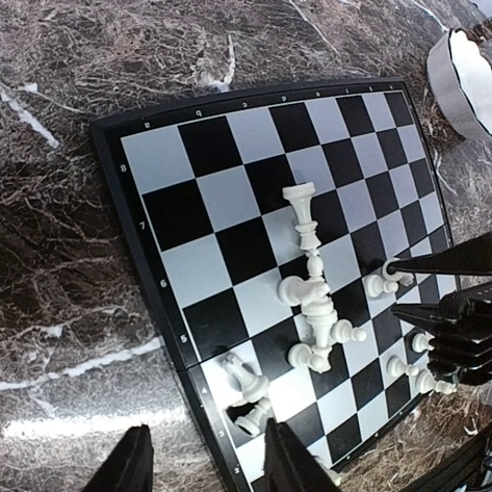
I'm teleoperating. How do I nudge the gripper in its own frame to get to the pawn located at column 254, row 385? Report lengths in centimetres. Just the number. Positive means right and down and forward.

[2.7, 5.5, 7.7]

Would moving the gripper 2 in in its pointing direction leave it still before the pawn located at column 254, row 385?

yes

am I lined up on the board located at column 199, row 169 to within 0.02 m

no

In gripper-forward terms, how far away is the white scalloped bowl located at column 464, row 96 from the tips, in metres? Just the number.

0.247

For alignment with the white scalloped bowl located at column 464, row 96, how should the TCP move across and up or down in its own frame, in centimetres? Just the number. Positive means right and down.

[26.2, -12.1]

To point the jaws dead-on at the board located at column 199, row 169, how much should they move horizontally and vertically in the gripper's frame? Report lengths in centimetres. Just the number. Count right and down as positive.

[-0.4, -5.0]

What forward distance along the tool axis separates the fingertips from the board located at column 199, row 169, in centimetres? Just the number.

13.3

